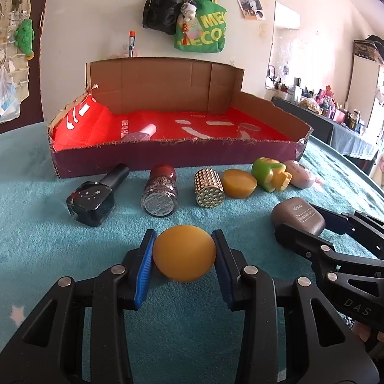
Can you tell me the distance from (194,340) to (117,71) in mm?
442

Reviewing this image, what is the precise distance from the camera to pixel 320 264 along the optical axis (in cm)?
9.0

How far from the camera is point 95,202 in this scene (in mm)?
126

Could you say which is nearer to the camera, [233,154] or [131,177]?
[131,177]

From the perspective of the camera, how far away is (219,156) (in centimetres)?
21.6

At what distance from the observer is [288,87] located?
47.11 inches

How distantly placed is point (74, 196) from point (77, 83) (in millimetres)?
1271

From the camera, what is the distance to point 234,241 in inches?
5.39

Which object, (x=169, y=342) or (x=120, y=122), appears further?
(x=120, y=122)

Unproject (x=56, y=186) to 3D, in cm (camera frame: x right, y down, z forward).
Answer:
(-14.6, -0.5, 15.8)

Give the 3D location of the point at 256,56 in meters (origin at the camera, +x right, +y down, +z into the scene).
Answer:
(0.513, -1.036, 1.051)

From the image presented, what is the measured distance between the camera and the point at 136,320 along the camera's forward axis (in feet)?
0.263

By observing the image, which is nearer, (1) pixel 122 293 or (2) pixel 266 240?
(1) pixel 122 293

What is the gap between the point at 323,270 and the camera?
8.4 cm

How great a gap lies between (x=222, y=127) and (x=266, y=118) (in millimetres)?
94

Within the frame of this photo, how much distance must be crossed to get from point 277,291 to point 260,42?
157.9cm

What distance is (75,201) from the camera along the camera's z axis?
0.123 meters
